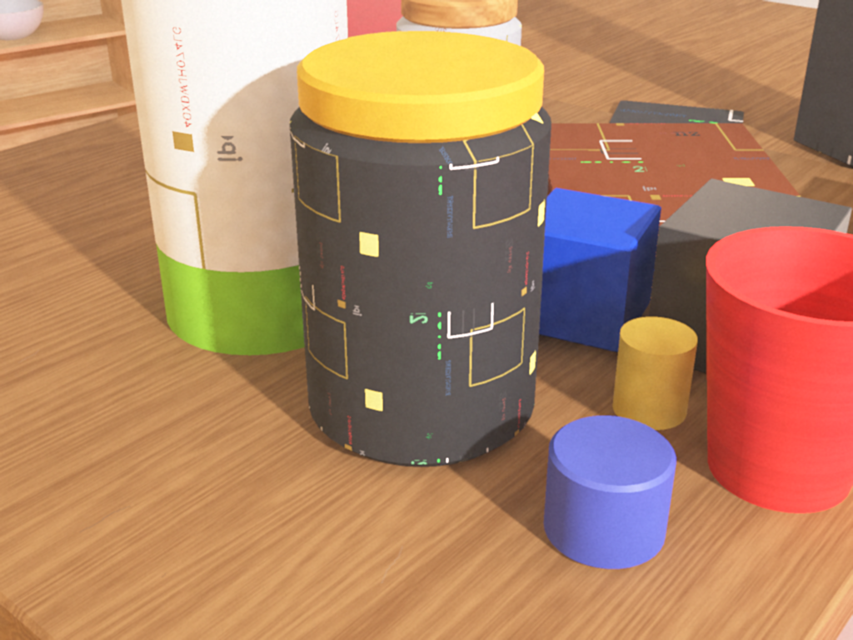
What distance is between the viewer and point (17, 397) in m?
0.415

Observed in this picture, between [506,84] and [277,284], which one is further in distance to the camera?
[277,284]

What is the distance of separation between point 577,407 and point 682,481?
56mm

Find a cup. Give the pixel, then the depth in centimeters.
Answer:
(781,367), 32.0 centimeters

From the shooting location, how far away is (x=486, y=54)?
1.137 feet

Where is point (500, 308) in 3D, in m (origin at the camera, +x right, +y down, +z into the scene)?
(0.025, -0.004, 0.347)

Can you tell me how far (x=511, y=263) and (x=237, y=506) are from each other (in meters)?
0.126

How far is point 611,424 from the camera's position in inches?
13.43

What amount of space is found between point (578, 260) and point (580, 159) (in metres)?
0.196

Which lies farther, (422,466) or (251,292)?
(251,292)

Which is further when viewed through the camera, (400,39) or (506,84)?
(400,39)

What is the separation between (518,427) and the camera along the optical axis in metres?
0.383

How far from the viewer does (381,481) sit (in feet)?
1.209

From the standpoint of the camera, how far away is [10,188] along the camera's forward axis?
608 millimetres

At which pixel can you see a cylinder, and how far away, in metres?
(654, 372), 0.383 metres

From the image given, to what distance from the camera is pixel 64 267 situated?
0.517 m

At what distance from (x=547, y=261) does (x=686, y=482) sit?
11.3 cm

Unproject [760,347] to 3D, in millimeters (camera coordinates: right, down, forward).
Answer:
(104, 9, 322)

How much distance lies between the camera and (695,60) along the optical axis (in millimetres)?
847
